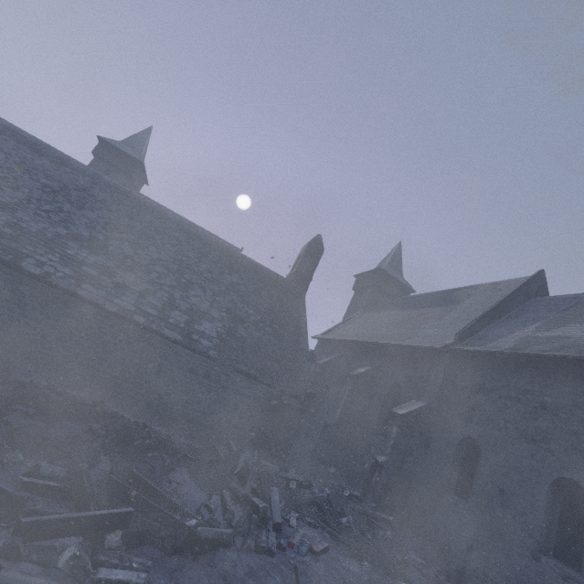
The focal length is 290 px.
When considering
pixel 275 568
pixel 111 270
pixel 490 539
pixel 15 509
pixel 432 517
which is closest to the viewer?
pixel 15 509

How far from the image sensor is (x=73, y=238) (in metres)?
12.0

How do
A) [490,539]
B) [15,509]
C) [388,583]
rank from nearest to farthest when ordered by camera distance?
1. [15,509]
2. [388,583]
3. [490,539]

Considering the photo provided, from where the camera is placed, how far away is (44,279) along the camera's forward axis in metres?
9.90

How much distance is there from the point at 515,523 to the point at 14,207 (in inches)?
784

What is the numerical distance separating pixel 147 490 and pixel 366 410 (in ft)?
39.0

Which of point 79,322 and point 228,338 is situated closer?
point 79,322

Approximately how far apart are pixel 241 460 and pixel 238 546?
2.98 meters

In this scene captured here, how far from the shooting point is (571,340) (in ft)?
31.1

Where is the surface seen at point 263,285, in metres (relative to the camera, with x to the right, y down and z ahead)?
(-1.69, -0.37, 17.50)

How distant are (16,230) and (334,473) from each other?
16.3m

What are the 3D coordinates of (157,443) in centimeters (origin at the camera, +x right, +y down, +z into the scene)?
(-325, 368, 708)

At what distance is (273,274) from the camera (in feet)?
63.3

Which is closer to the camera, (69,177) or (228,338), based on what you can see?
(228,338)

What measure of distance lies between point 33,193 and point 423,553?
20294 millimetres

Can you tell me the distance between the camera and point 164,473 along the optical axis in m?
6.28

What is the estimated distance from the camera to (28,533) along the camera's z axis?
3.72m

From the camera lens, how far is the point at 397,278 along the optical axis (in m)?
26.9

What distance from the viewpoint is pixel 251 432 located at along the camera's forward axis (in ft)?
38.4

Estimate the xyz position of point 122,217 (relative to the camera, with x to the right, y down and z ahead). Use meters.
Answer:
(-8.72, -3.83, 14.98)

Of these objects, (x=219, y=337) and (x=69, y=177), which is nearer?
(x=219, y=337)

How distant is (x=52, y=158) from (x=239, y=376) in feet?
51.4

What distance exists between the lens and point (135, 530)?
180 inches
